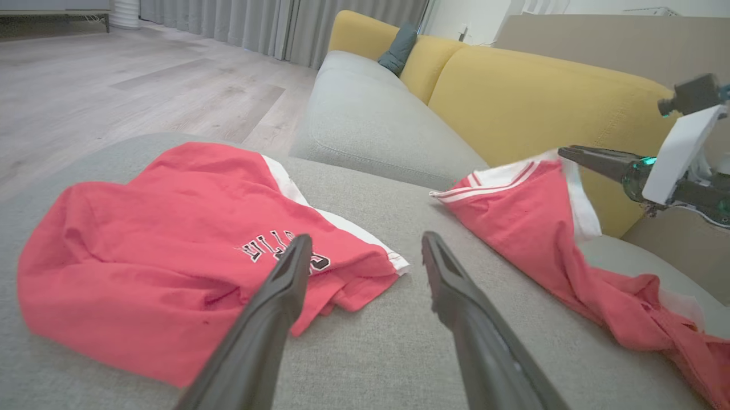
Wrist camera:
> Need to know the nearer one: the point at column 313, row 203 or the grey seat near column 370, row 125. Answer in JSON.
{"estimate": "point at column 313, row 203"}
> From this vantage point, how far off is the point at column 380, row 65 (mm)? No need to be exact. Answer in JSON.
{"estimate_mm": 2224}
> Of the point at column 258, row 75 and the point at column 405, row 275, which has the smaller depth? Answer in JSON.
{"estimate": "point at column 405, row 275"}
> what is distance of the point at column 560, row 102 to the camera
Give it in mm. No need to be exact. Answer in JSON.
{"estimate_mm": 684}
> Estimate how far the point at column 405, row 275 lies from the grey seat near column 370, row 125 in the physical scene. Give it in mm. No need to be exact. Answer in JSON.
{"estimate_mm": 531}
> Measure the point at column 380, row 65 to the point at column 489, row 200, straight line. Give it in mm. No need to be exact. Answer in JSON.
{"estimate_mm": 2222}
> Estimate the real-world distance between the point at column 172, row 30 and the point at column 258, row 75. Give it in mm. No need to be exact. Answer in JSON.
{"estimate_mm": 1516}
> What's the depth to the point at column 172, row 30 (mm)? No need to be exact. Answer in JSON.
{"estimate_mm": 2850}
